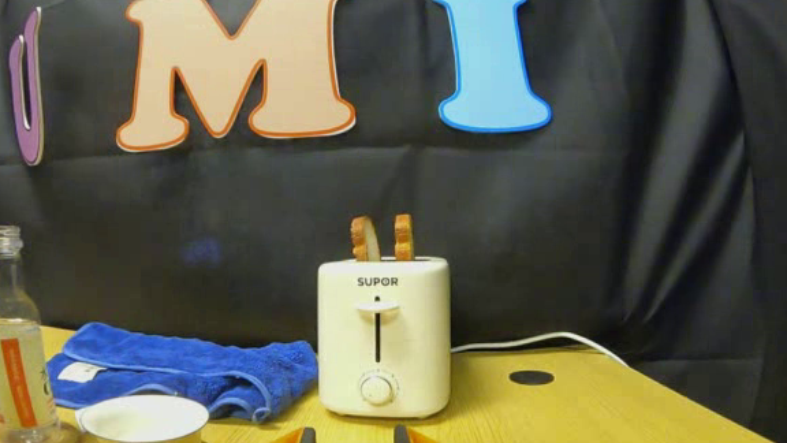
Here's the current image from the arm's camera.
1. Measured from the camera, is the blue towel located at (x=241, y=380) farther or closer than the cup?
farther
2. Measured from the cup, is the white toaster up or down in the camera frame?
up
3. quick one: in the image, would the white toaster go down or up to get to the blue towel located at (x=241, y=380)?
down
